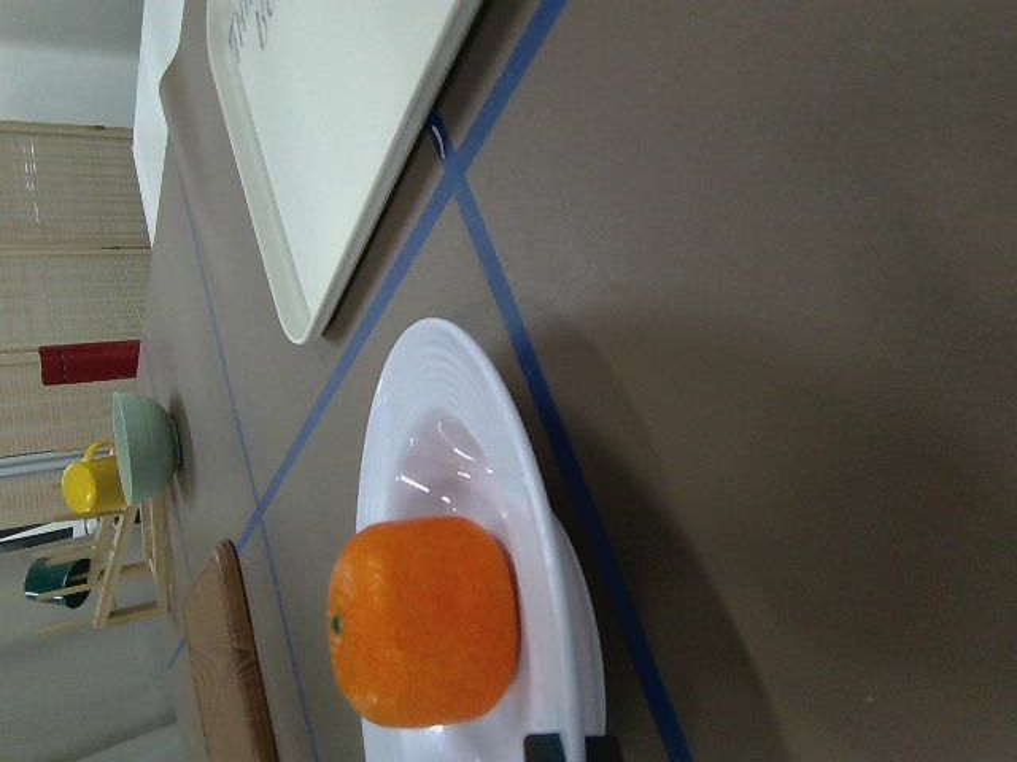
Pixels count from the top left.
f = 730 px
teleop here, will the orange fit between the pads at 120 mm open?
Yes.

